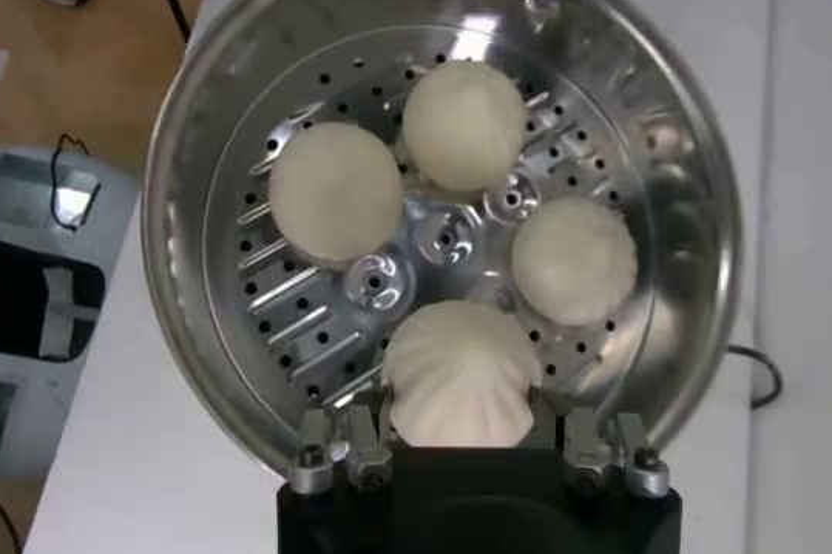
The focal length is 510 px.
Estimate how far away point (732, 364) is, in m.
0.490
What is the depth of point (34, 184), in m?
0.949
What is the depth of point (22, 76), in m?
1.164
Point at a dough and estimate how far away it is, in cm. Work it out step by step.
Location: (334, 187)
Opposite edges: (335, 124), (335, 261)
Size in the image = 261 - 124 = 137 px
Real size ≈ 7.5 cm
Distance from the camera = focal length × real size / size in the image = 510 × 7.5 / 137 = 27.9 cm
